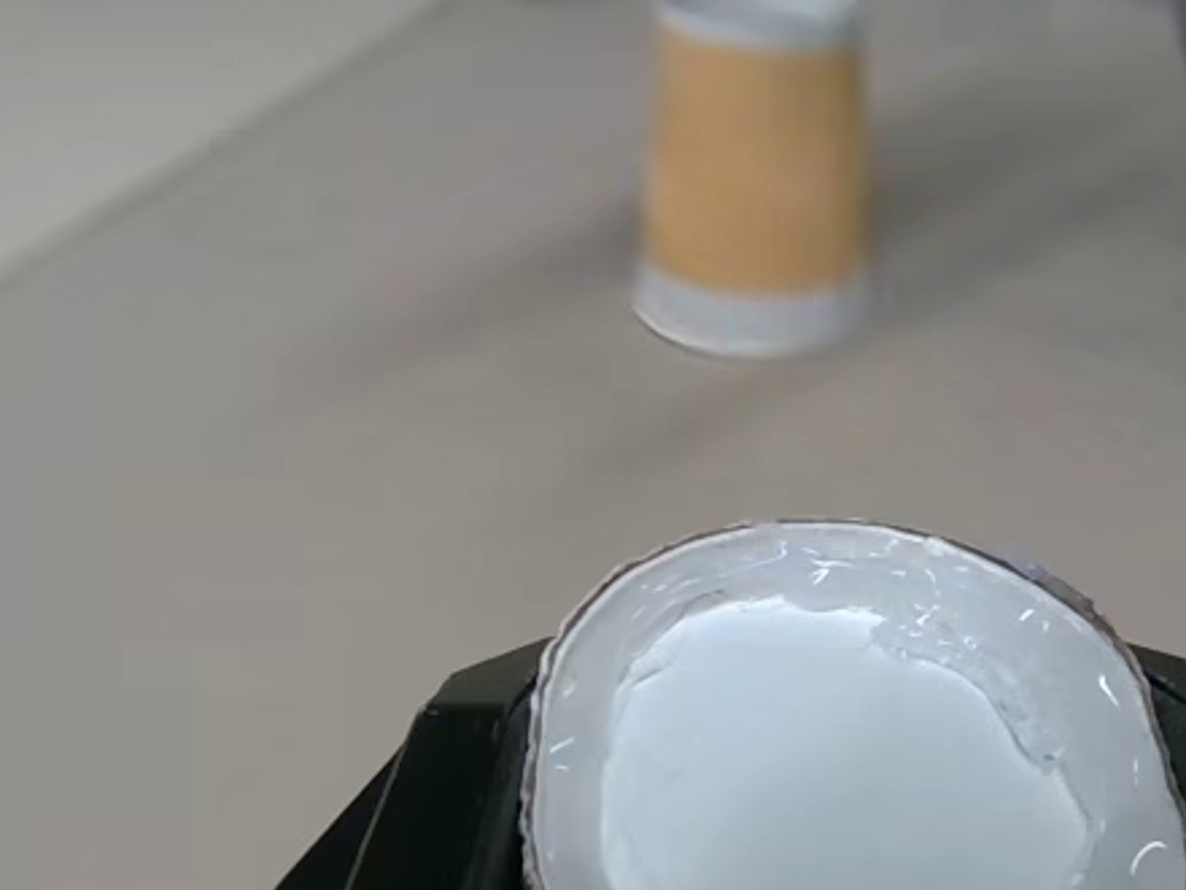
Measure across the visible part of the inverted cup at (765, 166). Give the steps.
Real span ≈ 6.0 cm
Endpoints: (645, 159), (866, 173)
Span in the image = √((866 - 645)² + (173 - 159)²) = 221 px
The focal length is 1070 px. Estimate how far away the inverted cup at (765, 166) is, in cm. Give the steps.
Distance from the camera = focal length × real span / span in the image = 1070 × 6.0 / 221 = 29.0 cm
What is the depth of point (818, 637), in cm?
7.9
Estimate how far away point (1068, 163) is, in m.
0.410
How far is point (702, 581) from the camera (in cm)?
8.1
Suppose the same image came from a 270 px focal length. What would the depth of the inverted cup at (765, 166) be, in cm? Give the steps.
Distance from the camera = focal length × real span / span in the image = 270 × 6.0 / 221 = 7.3 cm
